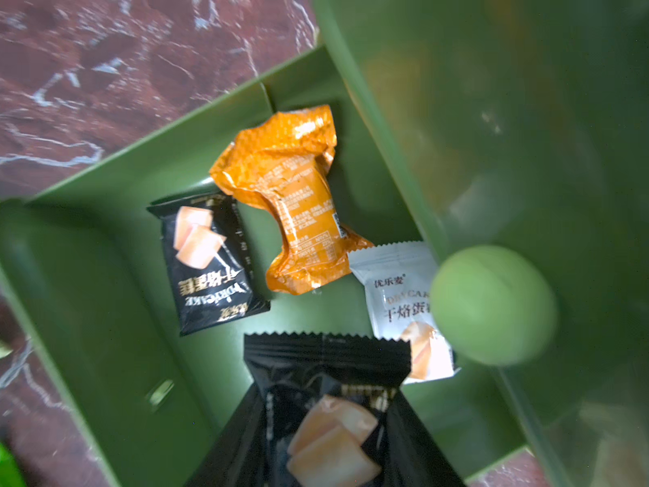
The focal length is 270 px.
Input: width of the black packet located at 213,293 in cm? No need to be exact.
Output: 5
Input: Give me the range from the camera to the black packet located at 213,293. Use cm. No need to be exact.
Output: 15
